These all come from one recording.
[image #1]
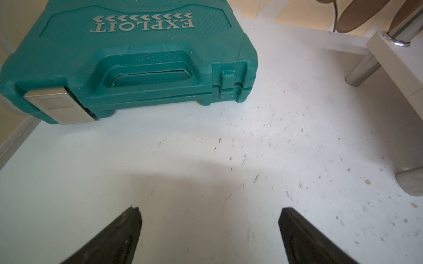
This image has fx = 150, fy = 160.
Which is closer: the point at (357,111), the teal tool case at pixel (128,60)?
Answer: teal tool case at pixel (128,60)
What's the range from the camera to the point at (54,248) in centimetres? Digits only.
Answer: 11.4
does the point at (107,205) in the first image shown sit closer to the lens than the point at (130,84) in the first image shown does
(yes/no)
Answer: yes
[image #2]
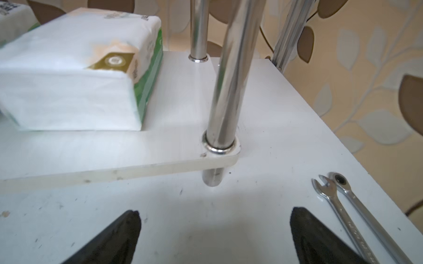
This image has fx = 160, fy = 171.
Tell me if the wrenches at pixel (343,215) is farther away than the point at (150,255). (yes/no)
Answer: yes
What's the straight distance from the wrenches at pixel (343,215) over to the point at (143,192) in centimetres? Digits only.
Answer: 22.7
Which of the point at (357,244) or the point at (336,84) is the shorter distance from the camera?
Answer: point at (357,244)
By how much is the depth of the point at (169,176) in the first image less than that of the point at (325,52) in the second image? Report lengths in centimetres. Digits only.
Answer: 18.1
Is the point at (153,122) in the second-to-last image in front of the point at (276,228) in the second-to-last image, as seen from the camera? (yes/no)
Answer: no
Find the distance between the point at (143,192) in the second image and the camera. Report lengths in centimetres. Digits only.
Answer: 17.3
